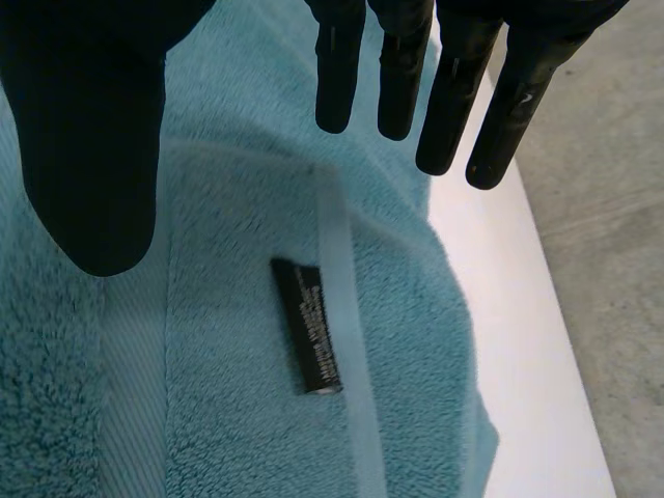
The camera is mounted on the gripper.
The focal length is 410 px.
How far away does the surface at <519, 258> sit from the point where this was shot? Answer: About 47.0 cm
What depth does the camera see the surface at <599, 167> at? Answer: About 51.5 cm
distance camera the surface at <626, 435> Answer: About 44.3 cm
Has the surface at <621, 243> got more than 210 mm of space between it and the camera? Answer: Yes
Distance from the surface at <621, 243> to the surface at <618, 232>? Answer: About 1.3 cm
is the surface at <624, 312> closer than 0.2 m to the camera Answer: No
